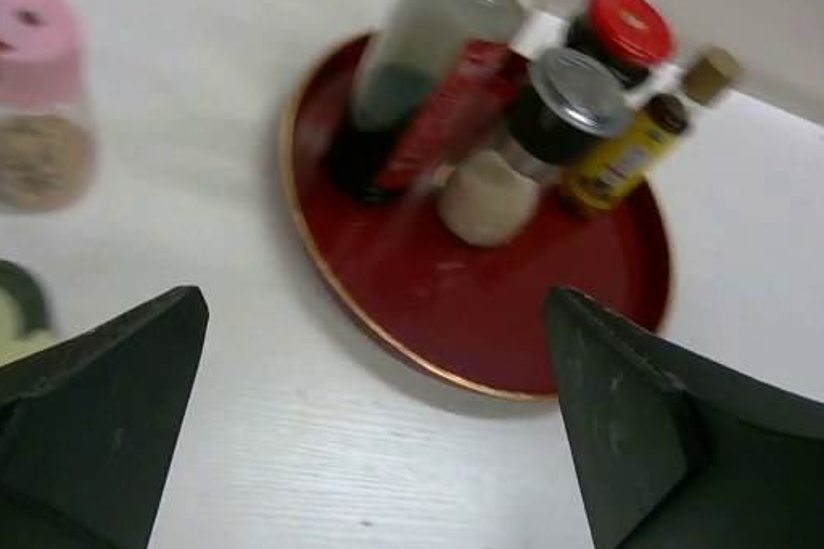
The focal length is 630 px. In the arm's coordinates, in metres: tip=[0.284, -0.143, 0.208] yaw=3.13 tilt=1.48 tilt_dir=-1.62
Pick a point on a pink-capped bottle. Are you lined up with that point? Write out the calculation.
Pink-capped bottle: pixel (20, 37)
Going straight down, the gripper lands at: (221, 478)
Gap right in the image ≈ -0.124 m
Gap up in the image ≈ 0.140 m
Image right, in the arm's axes = (cos(yaw), sin(yaw)) = (cos(3.13), sin(3.13)) = (-1.000, 0.012)
Image up, in the arm's axes = (-sin(yaw), cos(yaw)) = (-0.012, -1.000)
Move = gap right × image right + gap up × image up = -0.124 × (-1.000, 0.012) + 0.140 × (-0.012, -1.000) = (0.122, -0.141) m
Goal = tip + move = (0.284, -0.143) + (0.122, -0.141) = (0.406, -0.284) m
Distance to move = √(0.122² + (-0.141)²) = 0.186 m
Lined up (within 0.02 m)? 0.186 ≥ 0.02, so no
